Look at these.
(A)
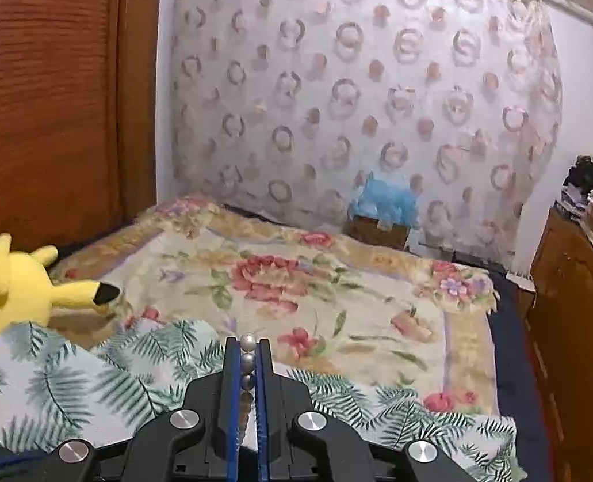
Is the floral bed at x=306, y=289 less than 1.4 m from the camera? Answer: Yes
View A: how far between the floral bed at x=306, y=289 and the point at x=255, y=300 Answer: A straight line from the floral bed at x=306, y=289 to the point at x=255, y=300 would be 0.17 m long.
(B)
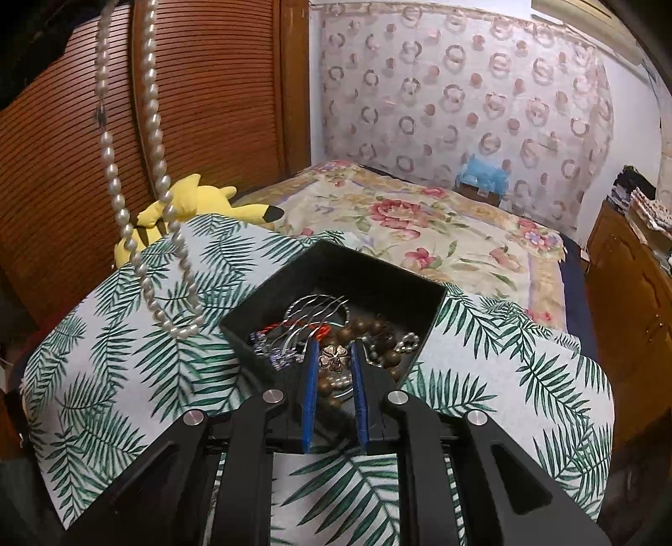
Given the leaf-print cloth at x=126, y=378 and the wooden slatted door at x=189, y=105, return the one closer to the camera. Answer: Between the wooden slatted door at x=189, y=105 and the leaf-print cloth at x=126, y=378, the nearer to the camera turns out to be the leaf-print cloth.
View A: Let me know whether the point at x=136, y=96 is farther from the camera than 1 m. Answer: Yes
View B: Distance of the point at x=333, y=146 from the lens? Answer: The distance from the camera to the point at x=333, y=146 is 2.09 m.
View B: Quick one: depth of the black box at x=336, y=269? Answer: Measured from the camera, the black box at x=336, y=269 is 0.25 m away.
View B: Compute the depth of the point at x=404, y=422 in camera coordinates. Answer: The point at x=404, y=422 appears at a camera distance of 0.07 m.
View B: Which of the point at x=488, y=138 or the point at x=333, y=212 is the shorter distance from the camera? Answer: From the camera's viewpoint, the closer of the point at x=488, y=138 and the point at x=333, y=212 is the point at x=333, y=212.
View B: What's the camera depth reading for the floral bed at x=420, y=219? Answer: The camera's distance to the floral bed at x=420, y=219 comes out to 0.99 m.
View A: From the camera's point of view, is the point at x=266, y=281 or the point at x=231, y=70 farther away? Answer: Of the point at x=231, y=70 and the point at x=266, y=281, the camera is farther from the point at x=231, y=70.
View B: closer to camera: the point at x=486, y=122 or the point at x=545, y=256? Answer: The nearer to the camera, of the point at x=486, y=122 and the point at x=545, y=256, is the point at x=545, y=256.
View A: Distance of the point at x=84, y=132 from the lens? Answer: Measured from the camera, the point at x=84, y=132 is 1.03 m away.
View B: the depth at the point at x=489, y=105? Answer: The point at x=489, y=105 lies at roughly 1.22 m from the camera.
